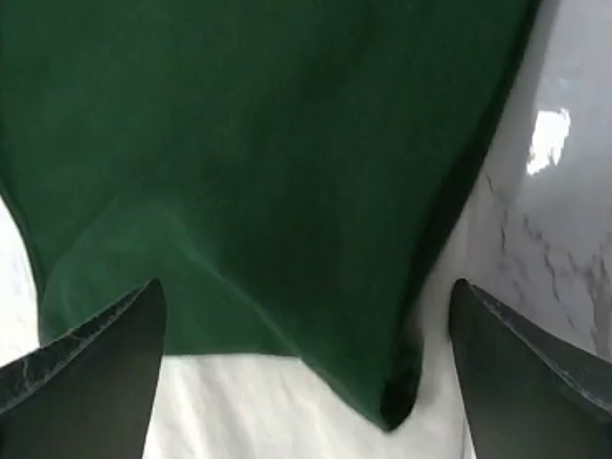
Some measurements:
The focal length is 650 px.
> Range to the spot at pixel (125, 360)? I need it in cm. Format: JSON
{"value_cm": 11.9}
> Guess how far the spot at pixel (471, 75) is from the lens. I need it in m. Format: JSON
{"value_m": 0.135}
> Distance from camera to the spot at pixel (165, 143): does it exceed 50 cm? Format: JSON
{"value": false}
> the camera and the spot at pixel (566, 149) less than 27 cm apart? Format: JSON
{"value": true}
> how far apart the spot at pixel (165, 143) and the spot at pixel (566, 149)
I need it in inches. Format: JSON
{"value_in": 4.5}
